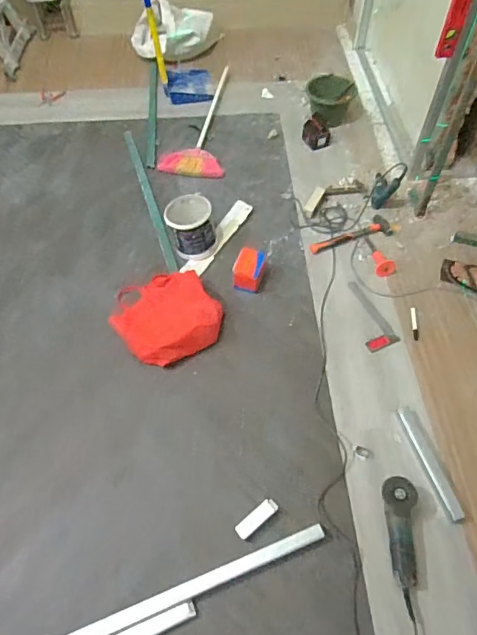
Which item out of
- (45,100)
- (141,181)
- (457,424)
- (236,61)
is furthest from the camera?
(236,61)

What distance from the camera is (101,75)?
236.4cm

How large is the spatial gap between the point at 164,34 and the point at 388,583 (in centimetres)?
252.0

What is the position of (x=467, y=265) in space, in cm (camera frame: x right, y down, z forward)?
(85.6, -19.3, 172.9)

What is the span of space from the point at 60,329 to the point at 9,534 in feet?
2.173

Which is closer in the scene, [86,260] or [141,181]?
[86,260]

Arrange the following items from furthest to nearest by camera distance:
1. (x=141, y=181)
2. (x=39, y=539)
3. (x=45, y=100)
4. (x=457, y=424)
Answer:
1. (x=45, y=100)
2. (x=141, y=181)
3. (x=457, y=424)
4. (x=39, y=539)

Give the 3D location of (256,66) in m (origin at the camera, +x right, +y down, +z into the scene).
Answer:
(0.098, -1.383, 2.552)

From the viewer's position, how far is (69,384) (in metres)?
1.535

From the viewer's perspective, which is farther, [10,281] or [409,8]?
[409,8]

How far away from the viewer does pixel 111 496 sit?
1.368 m

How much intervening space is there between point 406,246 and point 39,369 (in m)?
1.439

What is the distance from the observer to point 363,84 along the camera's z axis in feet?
7.904

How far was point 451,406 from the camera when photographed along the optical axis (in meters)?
1.485

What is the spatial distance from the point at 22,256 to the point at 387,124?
1.756 metres

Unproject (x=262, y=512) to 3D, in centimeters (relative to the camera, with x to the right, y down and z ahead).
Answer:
(6.7, 54.6, 129.5)

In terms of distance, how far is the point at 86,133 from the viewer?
2.232 m

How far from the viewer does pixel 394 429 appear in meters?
1.431

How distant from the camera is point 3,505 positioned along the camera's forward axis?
1.334m

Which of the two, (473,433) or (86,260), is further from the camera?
(86,260)

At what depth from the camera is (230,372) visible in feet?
5.183

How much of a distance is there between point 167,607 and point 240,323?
0.905m

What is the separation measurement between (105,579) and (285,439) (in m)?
0.637
